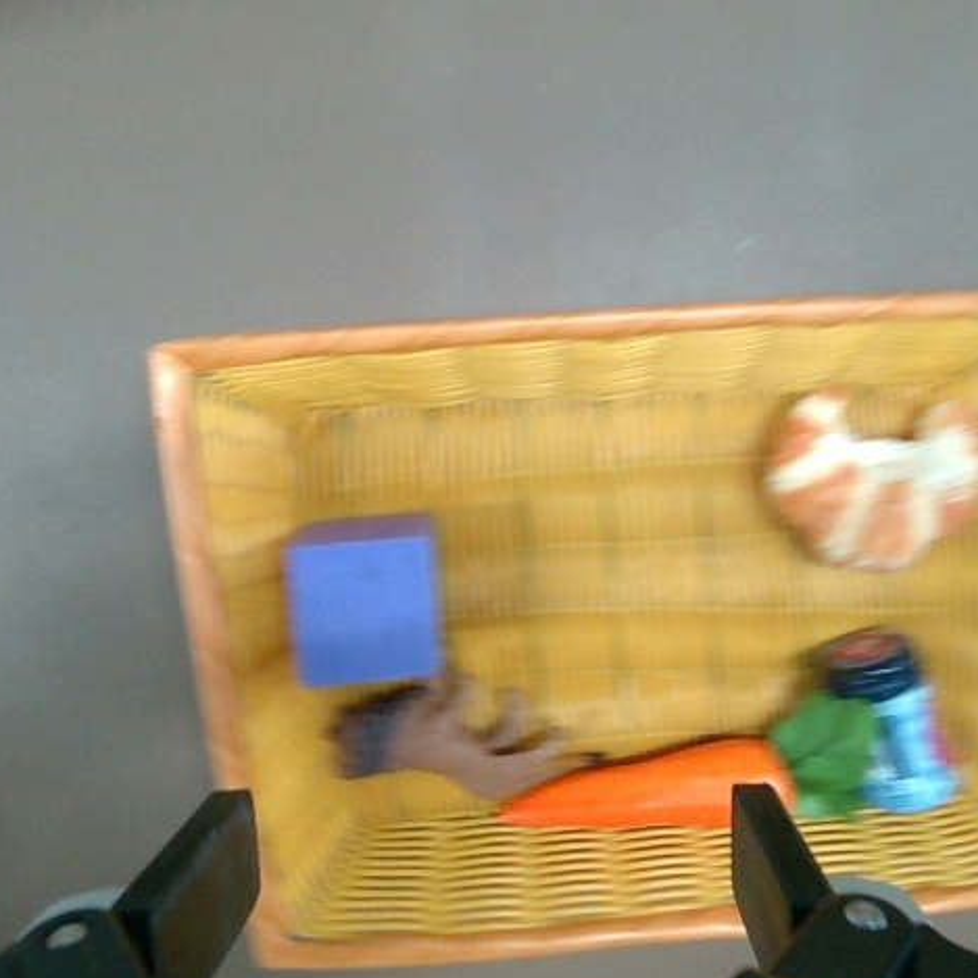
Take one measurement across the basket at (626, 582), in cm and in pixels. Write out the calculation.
Actual size: about 28.2 cm
Opposite edges: (621, 311), (661, 939)
Size in the image = sqrt((661 - 621)^2 + (939 - 311)^2) = 629 px
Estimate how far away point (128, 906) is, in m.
0.114
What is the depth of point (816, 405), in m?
0.374
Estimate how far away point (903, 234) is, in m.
0.399
